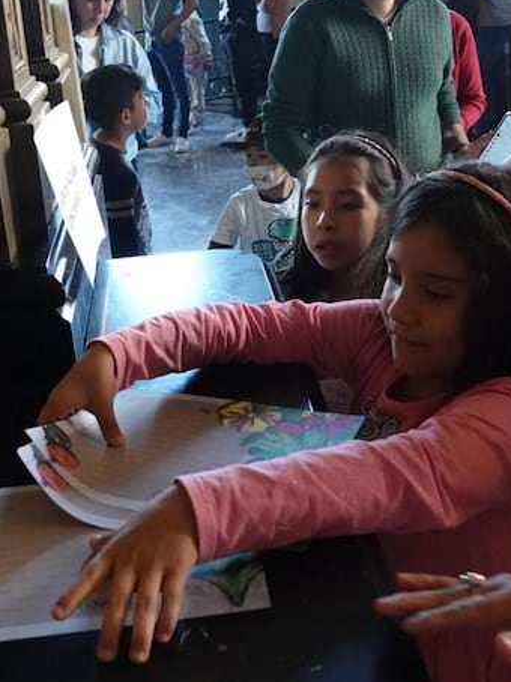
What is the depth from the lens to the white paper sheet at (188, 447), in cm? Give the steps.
Edge pixels: (82, 523), (361, 417)
Real span across the line of sight ~ 30.2 cm
Span in the image = sqrt((361 - 82)**2 + (523 - 417)**2) = 298 px
Focal length ~ 940 px
Depth = focal length * real span / span in the image = 940 * 30.2 / 298 = 95.3 cm
